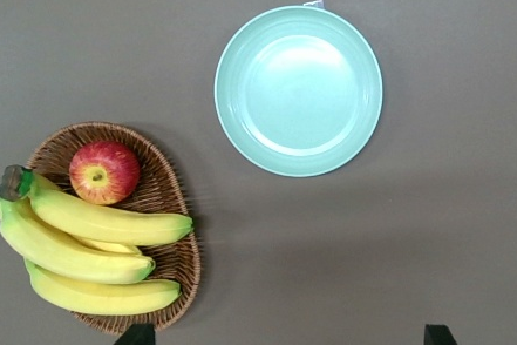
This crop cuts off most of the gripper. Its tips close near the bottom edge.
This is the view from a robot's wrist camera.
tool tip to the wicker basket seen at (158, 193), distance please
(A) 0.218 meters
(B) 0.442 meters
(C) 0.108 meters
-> (B) 0.442 meters
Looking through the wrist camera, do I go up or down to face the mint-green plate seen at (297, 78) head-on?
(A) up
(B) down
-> (A) up
